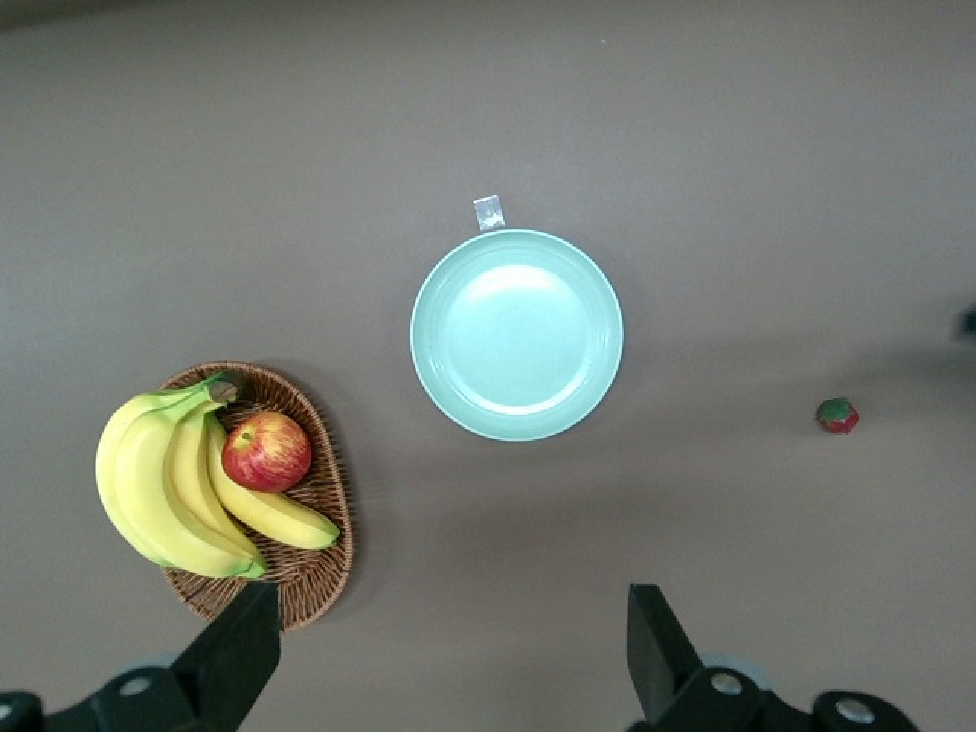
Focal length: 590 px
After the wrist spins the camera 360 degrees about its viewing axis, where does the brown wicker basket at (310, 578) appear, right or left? Left
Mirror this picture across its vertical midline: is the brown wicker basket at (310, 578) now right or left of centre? Right
